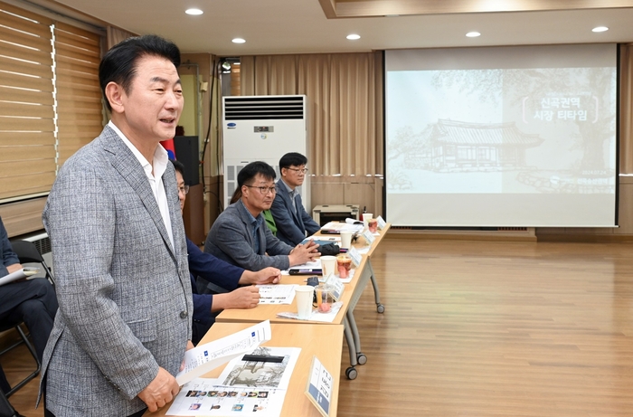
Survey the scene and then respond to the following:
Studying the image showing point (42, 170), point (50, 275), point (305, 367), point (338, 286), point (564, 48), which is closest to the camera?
point (305, 367)

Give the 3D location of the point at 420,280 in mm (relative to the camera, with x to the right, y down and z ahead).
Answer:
(1036, 718, 5562)

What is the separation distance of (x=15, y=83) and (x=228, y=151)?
10.4 ft

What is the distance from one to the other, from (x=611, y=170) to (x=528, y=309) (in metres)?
3.78

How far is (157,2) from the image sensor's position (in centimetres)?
479

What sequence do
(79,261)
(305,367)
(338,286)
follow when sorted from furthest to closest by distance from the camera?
(338,286) > (305,367) > (79,261)

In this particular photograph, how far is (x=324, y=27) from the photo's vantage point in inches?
235

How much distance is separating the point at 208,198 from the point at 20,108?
3360 millimetres

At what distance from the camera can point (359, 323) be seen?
433 centimetres

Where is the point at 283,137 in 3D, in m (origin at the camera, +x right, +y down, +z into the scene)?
(-0.43, -0.92, 7.28)

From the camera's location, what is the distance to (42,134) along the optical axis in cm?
488

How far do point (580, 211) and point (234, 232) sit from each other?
5922 millimetres

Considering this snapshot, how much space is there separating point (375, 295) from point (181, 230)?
334 cm

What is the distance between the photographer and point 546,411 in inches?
113

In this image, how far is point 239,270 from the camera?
2830mm

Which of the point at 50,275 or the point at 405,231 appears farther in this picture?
the point at 405,231

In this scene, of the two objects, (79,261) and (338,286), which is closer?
(79,261)

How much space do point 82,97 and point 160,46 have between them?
15.4ft

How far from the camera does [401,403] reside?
9.77 ft

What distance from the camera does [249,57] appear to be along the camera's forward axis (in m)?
7.74

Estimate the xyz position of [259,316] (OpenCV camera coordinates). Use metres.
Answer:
(-0.23, 0.43, 2.23)

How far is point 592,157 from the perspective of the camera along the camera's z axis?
24.3 ft

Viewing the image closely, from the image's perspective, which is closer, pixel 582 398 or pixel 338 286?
pixel 338 286
